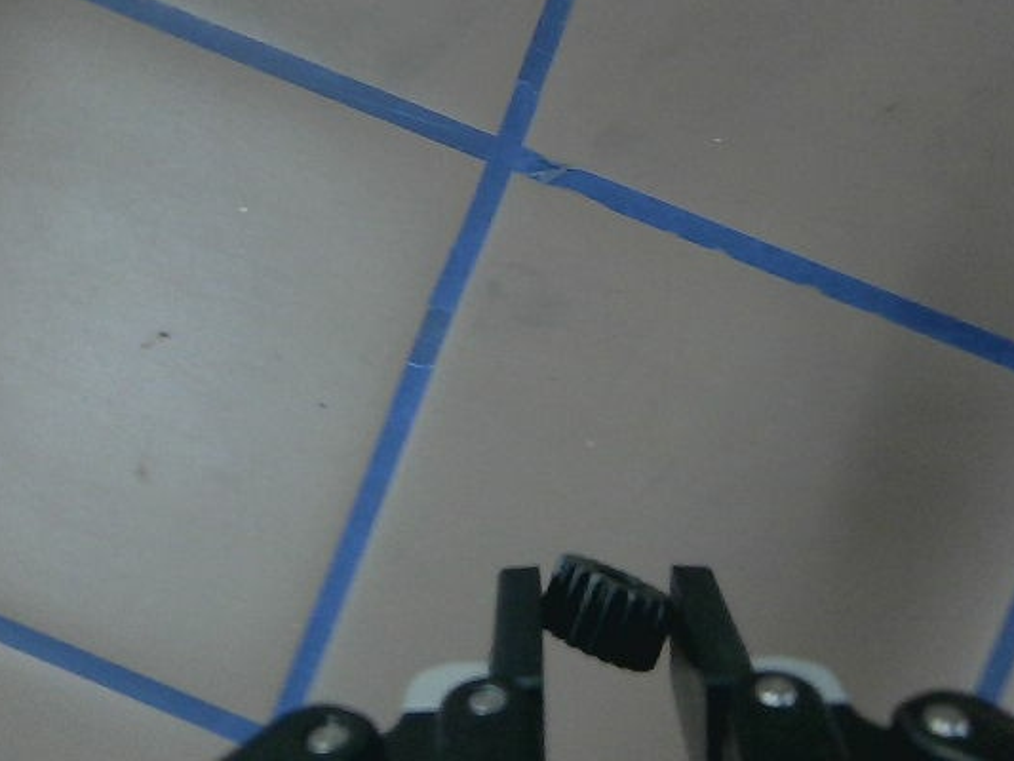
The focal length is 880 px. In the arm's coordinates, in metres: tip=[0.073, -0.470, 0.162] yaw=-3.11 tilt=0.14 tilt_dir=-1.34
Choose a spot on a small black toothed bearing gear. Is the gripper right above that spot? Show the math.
Small black toothed bearing gear: pixel (607, 609)
Going straight down, the gripper lands at: (605, 622)
Offset right in the image: about 0.000 m
Offset up in the image: about 0.007 m
Image right, in the arm's axes = (cos(yaw), sin(yaw)) = (cos(-3.11), sin(-3.11)) = (-1.000, -0.032)
Image up, in the arm's axes = (-sin(yaw), cos(yaw)) = (0.032, -1.000)
Move = offset right * image right + offset up * image up = 0.000 * (-1.000, -0.032) + 0.007 * (0.032, -1.000) = (0.000, -0.007) m
New position = tip + move = (0.073, -0.470) + (0.000, -0.007) = (0.073, -0.477) m
Distance to move = sqrt(0.000^2 + (-0.007)^2) = 0.007 m
Lined up (within 0.02 m)? 0.007 < 0.02, so yes
